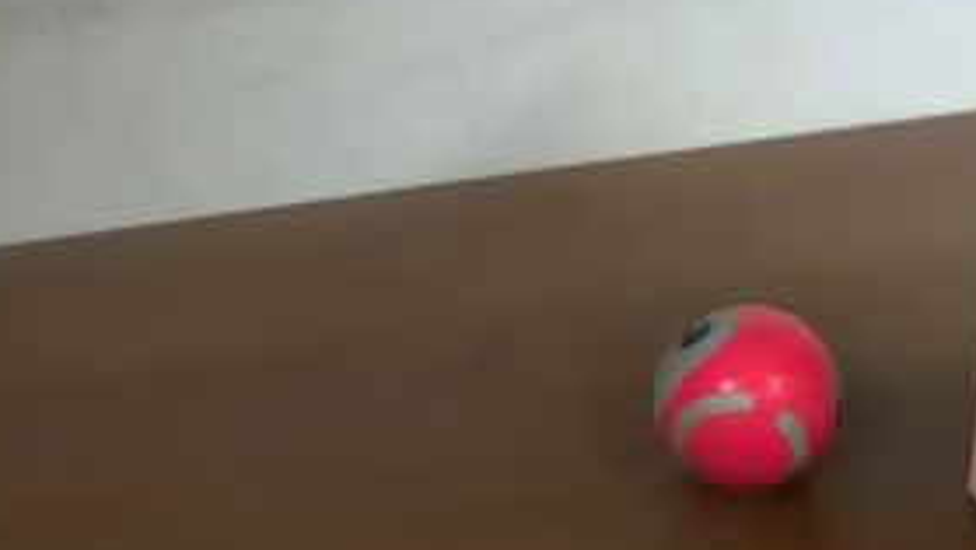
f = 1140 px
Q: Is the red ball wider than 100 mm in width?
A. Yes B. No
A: B.
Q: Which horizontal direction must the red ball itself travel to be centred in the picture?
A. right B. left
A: B.
